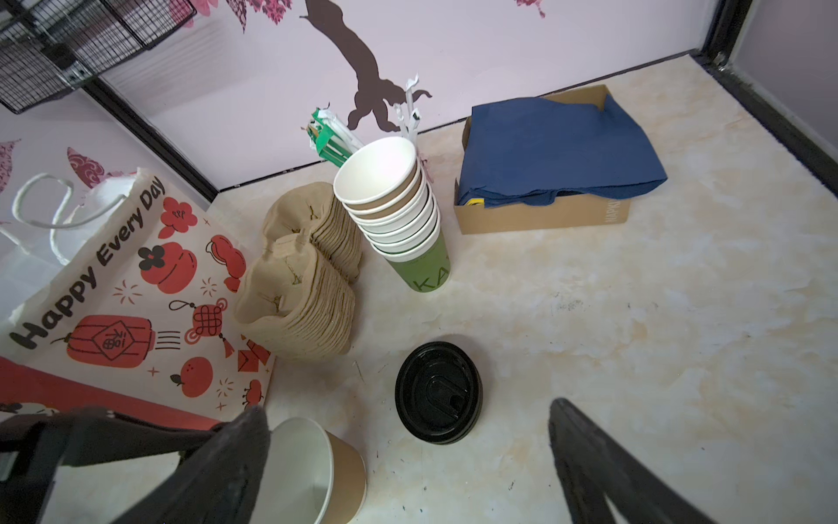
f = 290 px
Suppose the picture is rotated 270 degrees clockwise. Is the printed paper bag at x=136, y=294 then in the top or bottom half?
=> Bottom
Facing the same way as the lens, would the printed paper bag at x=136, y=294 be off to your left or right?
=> Left
